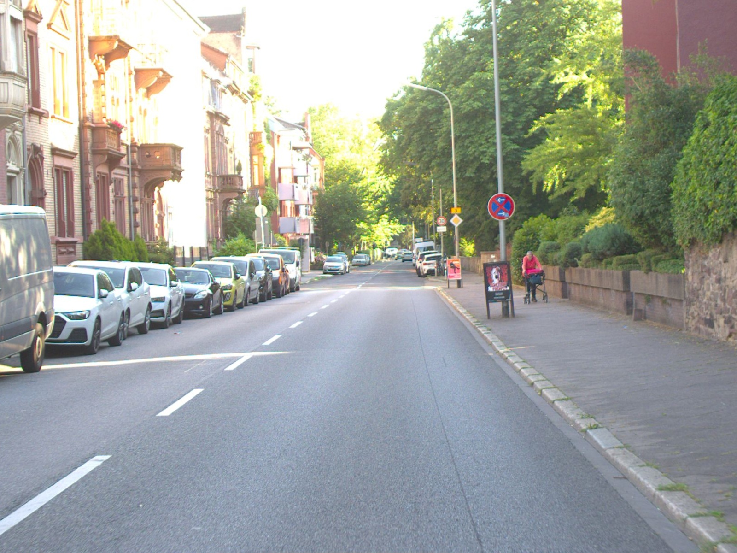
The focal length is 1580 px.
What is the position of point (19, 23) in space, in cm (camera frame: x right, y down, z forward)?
(-843, -605, 3790)

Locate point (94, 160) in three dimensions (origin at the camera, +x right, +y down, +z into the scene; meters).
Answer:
(-9.05, -3.80, 52.00)

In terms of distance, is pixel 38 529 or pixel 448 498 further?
pixel 448 498

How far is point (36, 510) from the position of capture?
946 cm

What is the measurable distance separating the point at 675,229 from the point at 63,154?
24680 millimetres

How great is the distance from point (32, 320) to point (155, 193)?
41.9 m

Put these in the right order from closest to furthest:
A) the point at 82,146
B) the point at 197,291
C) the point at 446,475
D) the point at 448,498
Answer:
the point at 448,498 → the point at 446,475 → the point at 197,291 → the point at 82,146

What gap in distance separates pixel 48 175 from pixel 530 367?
28.5 m

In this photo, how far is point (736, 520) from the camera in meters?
8.48

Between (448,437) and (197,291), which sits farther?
(197,291)

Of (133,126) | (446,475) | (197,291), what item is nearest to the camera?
(446,475)

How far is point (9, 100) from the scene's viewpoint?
37646mm

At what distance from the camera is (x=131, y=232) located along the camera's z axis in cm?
5090

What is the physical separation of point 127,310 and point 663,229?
9.66 m

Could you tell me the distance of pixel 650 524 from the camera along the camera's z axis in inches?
353

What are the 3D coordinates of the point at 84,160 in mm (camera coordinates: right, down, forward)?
(-9090, -3682, 50314)

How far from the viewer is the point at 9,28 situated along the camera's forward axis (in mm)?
37767

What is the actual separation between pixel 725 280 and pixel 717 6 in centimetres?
1193

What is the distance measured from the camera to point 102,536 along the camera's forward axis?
858 centimetres

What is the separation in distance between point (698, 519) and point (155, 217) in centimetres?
5459

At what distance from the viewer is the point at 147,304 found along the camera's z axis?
3180 cm

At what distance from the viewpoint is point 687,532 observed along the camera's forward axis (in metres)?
8.74
